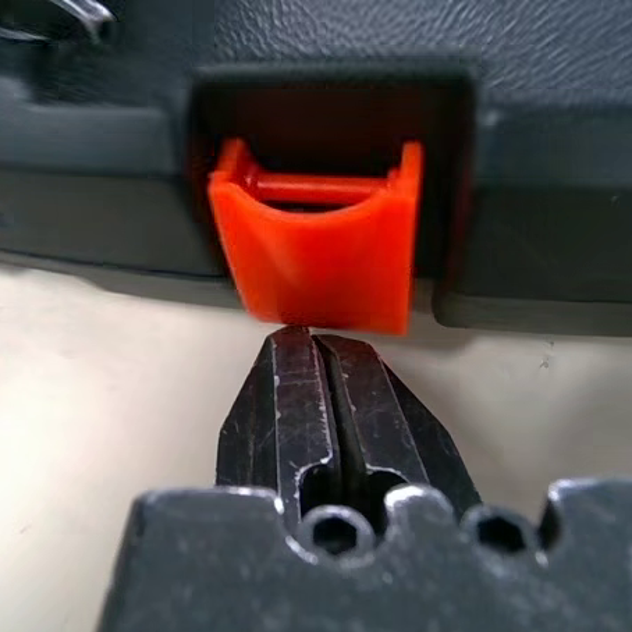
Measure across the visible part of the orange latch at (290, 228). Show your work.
True size: about 2.7 cm
Endpoints: (214, 222), (415, 238)
Apparent size = sqrt((415 - 214)^2 + (238 - 222)^2) = 202 px
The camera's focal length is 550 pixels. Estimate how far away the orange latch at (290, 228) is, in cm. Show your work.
Depth = focal length * true size / apparent size = 550 * 2.7 / 202 = 7.4 cm
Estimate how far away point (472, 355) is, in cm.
10.2
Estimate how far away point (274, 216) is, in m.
0.07
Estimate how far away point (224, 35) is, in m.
0.07
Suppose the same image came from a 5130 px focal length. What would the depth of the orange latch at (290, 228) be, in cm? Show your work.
Depth = focal length * true size / apparent size = 5130 * 2.7 / 202 = 68.6 cm
